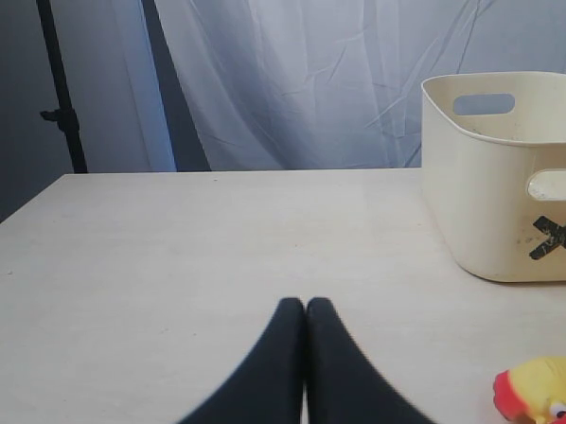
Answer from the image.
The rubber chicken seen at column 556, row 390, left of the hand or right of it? I'd say right.
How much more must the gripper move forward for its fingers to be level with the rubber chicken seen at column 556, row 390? Around 131 millimetres forward.
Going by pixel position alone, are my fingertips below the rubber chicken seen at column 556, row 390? No.
